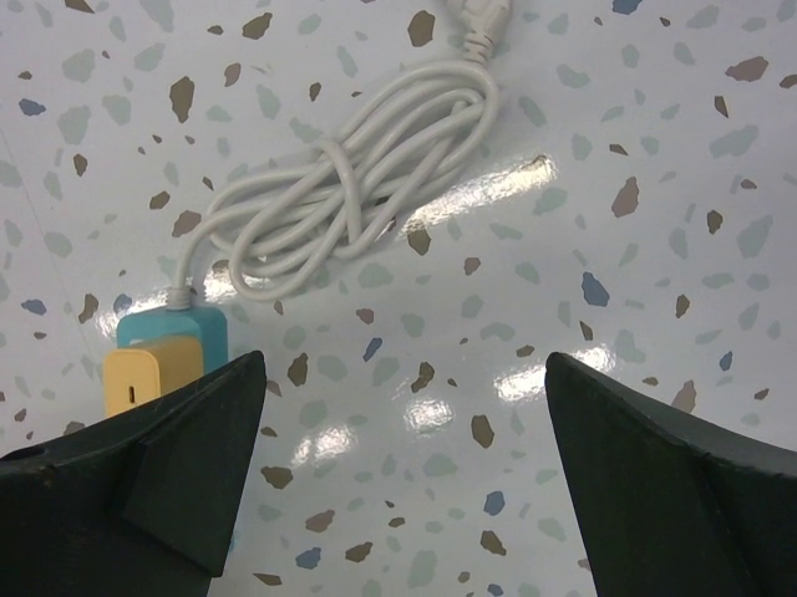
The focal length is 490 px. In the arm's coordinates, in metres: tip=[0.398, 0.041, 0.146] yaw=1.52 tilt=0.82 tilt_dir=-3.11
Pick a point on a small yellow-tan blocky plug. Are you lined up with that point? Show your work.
Small yellow-tan blocky plug: pixel (142, 372)
Where the gripper would land if lowered vertically: (425, 323)
Offset right in the picture ~ -0.124 m
Offset up in the picture ~ -0.016 m
Picture right, in the arm's axes = (cos(yaw), sin(yaw)) = (cos(1.52), sin(1.52)) = (0.051, 0.999)
Picture up, in the arm's axes = (-sin(yaw), cos(yaw)) = (-0.999, 0.051)
Move = offset right * picture right + offset up * picture up = -0.124 * (0.051, 0.999) + (-0.016) * (-0.999, 0.051) = (0.010, -0.125) m
New position = tip + move = (0.398, 0.041) + (0.010, -0.125) = (0.408, -0.084) m
Distance to move = sqrt(0.010**2 + (-0.125)**2) = 0.125 m
Lined up (within 0.02 m)? 0.125 >= 0.02, so no
